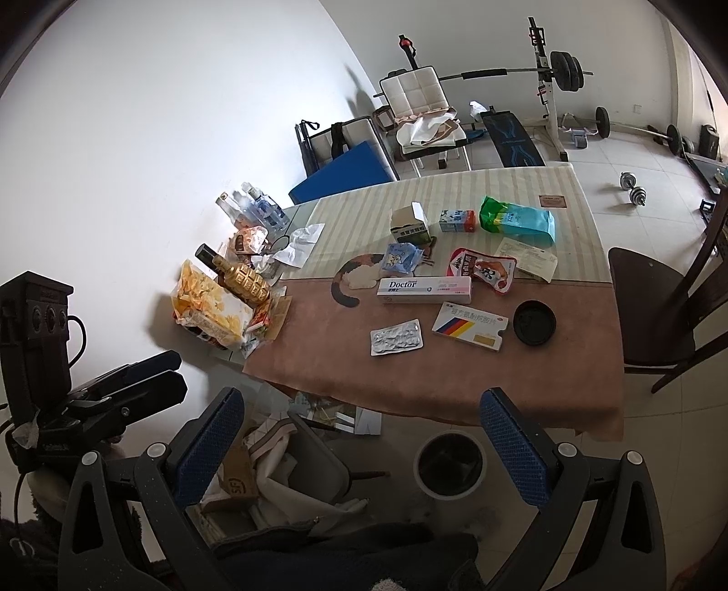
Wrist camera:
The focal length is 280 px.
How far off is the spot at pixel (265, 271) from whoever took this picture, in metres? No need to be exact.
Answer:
0.89 m
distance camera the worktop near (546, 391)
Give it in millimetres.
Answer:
401 mm
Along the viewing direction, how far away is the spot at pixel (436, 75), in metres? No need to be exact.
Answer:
1.36 m
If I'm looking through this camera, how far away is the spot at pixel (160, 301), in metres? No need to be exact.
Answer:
0.73 m
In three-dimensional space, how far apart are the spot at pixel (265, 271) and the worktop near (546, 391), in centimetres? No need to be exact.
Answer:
85 cm
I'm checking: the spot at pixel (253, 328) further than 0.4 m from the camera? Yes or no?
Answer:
yes
